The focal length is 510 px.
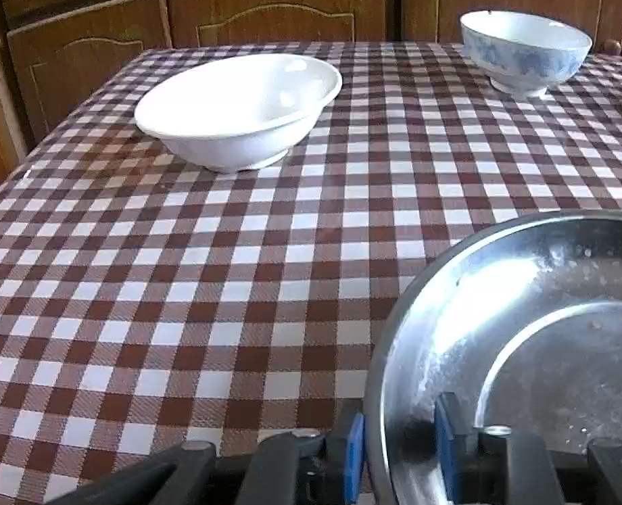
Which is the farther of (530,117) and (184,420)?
(530,117)

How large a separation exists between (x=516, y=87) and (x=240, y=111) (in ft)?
0.825

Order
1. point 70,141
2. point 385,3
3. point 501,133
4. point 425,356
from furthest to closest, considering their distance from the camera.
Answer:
1. point 385,3
2. point 70,141
3. point 501,133
4. point 425,356

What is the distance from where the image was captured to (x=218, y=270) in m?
0.277

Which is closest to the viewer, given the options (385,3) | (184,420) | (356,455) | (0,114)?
(356,455)

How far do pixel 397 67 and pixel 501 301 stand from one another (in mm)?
386

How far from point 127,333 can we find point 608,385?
0.223m

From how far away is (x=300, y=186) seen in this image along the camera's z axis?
33.6 centimetres

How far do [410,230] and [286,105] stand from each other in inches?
6.23

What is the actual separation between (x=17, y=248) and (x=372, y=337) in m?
0.252

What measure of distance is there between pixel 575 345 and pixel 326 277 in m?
0.131

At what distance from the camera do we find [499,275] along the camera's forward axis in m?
0.193

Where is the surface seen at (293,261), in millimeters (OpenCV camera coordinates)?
(-10, 5, 277)

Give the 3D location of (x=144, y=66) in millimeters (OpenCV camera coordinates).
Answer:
(-222, -239, 598)

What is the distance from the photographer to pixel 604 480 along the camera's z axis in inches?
2.73

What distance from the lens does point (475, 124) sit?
0.388m

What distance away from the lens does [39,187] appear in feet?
1.210

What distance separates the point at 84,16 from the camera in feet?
2.568

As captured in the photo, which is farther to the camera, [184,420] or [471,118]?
[471,118]

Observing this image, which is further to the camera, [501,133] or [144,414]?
[501,133]

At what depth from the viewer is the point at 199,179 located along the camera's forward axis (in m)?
0.356

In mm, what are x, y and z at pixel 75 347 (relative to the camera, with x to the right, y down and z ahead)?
(-124, 46, 238)

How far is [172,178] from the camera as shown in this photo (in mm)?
363
